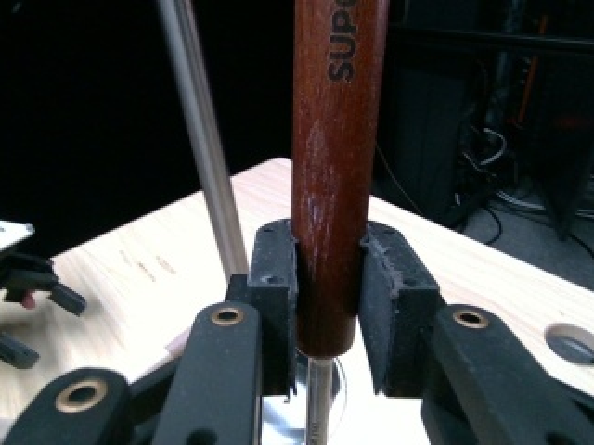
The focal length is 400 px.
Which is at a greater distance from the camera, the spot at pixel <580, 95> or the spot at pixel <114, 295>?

The spot at pixel <580, 95>.

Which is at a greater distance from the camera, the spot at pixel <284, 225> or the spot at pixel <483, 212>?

The spot at pixel <483, 212>.

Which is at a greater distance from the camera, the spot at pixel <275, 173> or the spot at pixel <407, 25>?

The spot at pixel <407, 25>.

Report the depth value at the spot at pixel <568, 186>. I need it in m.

1.32 m.

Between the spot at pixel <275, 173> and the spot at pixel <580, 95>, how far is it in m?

1.14 m.

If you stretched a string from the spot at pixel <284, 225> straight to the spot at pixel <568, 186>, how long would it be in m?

1.51 m.

